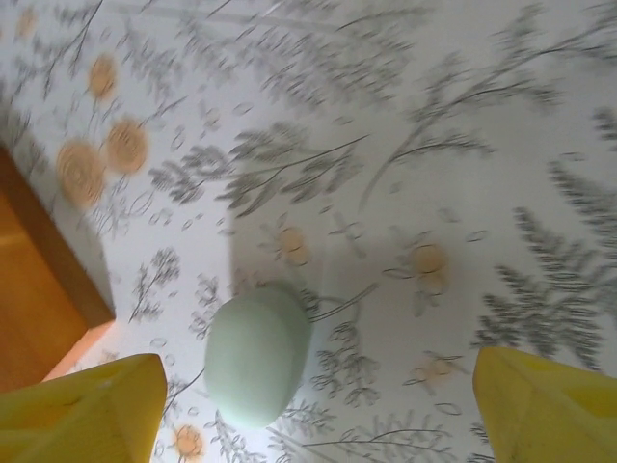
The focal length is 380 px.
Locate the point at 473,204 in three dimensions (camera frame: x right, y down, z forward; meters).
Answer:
(0.059, -0.010, 0.135)

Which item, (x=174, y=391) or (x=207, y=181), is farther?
(x=174, y=391)

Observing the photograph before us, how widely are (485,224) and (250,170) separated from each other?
100 millimetres

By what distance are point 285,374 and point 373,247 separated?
6.2 cm

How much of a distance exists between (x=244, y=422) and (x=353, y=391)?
0.158 feet

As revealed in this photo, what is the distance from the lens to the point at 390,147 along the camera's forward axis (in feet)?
0.47

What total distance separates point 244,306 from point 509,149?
114 mm

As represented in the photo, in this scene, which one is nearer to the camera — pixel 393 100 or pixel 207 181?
pixel 393 100

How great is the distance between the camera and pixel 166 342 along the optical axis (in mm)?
204

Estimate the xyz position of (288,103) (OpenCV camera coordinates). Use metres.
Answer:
(-0.010, -0.054, 0.158)

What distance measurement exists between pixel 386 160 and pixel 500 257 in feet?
0.18

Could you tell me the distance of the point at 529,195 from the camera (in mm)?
128

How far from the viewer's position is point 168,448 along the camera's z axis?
214 millimetres

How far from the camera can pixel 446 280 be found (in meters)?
0.14

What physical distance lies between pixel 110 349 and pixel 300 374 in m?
0.13

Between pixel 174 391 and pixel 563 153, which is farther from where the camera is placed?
pixel 174 391

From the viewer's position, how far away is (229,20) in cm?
16.3

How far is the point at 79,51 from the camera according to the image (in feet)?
0.66

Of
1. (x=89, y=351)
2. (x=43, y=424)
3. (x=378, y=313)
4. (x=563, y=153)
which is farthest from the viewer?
(x=89, y=351)

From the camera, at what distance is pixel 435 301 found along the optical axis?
145mm

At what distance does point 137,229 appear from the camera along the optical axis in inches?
7.90

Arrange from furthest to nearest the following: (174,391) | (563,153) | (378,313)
(174,391) → (378,313) → (563,153)

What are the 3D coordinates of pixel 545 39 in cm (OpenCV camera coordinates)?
(7.6, -6.3, 12.0)
